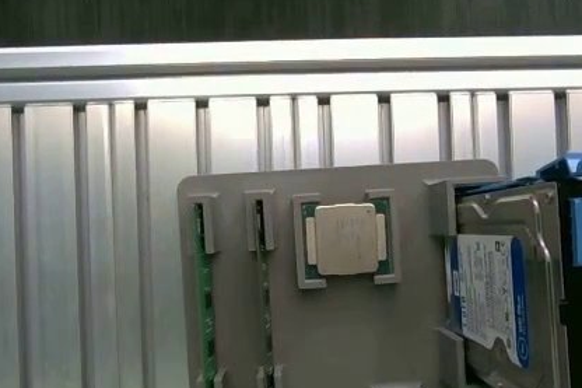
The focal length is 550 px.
Would a leftward swipe starting at the hard drive near (x=536, y=248), as seen by the camera, head toward the square silver processor chip near (x=347, y=248)?
Yes.

If the hard drive near (x=536, y=248) were dragged vertically to the bottom of the photo, would the bottom-right quarter contain it?
Yes.

With one ping from a sonar on the camera, would it pick up the echo off the square silver processor chip near (x=347, y=248) after the one off the hard drive near (x=536, y=248)?
Yes.

